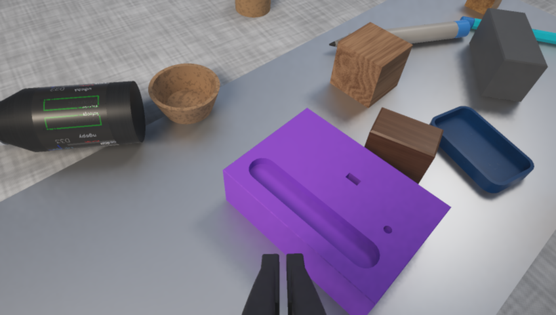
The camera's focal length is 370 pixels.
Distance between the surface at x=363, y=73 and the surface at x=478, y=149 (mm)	106
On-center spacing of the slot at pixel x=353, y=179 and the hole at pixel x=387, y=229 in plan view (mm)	36
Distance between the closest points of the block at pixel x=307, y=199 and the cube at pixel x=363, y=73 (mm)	66
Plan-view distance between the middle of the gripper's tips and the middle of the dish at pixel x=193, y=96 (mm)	173
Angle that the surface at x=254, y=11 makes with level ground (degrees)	88
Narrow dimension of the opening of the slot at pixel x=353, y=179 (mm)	5
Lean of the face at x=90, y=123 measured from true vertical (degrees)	31
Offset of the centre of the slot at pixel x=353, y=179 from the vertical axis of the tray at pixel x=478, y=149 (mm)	121
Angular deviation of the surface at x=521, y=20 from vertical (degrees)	90
